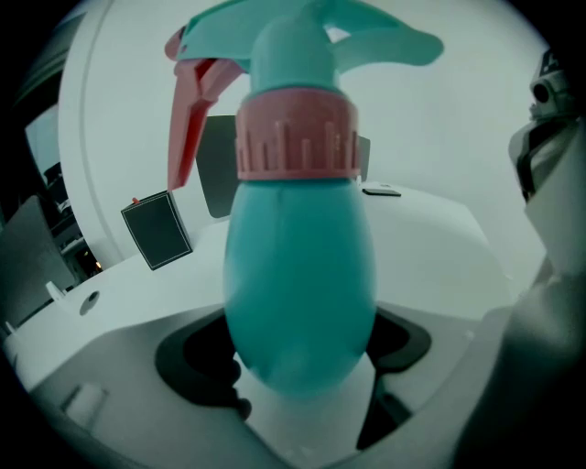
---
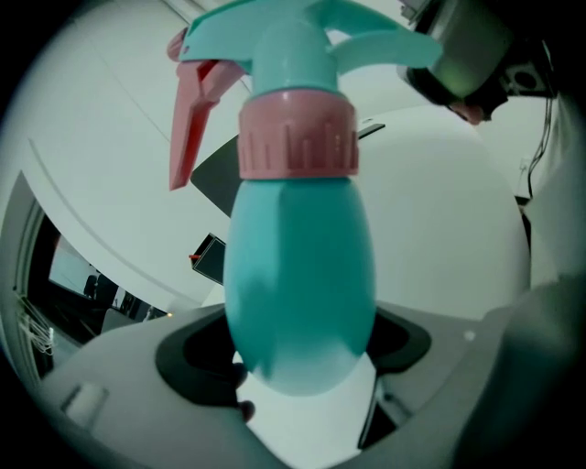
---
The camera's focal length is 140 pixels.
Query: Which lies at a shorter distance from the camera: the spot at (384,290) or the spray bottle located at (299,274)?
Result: spray bottle located at (299,274)
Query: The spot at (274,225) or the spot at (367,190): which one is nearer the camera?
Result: spot at (274,225)
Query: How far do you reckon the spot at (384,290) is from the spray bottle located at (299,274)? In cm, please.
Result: 15.6
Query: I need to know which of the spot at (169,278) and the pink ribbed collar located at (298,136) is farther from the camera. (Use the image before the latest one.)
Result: spot at (169,278)
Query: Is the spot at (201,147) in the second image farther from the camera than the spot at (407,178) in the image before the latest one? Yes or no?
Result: no
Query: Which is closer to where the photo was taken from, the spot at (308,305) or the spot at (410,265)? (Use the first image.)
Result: spot at (308,305)
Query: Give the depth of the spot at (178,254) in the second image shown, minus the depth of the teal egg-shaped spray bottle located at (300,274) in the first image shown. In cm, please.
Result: 39.7
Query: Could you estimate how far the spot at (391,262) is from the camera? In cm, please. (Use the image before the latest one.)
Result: 18.5
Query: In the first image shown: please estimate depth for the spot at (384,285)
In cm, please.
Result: 15.1
